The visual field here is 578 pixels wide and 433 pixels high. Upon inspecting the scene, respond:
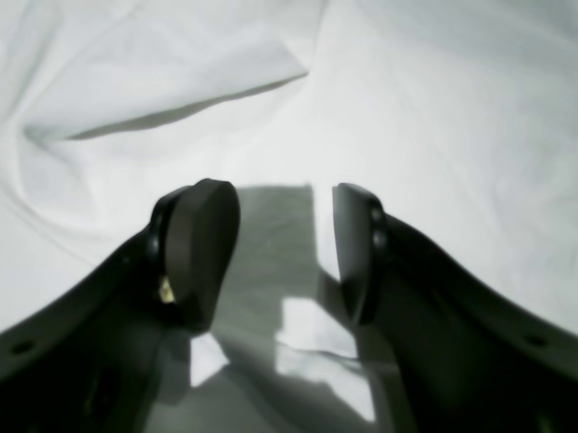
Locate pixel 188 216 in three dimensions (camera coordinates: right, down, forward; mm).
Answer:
(-25, 0, 82)

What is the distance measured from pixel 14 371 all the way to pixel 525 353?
3.01 inches

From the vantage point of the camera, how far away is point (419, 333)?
0.247ft

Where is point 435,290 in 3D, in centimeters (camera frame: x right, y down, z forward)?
(3.0, 1.5, 6.9)

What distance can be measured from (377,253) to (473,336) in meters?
0.029

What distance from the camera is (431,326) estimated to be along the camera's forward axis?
0.233 ft

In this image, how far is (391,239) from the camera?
8.4cm

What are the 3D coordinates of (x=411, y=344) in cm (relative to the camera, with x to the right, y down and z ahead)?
(2.9, 3.0, 7.8)

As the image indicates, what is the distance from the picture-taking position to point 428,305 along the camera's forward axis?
0.071 metres

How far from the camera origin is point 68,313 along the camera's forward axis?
61 millimetres

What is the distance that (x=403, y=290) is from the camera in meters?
0.079

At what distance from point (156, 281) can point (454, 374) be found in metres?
0.069

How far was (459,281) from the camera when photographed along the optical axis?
2.76 inches

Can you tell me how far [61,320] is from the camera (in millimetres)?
59

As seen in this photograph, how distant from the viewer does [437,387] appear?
0.071 m
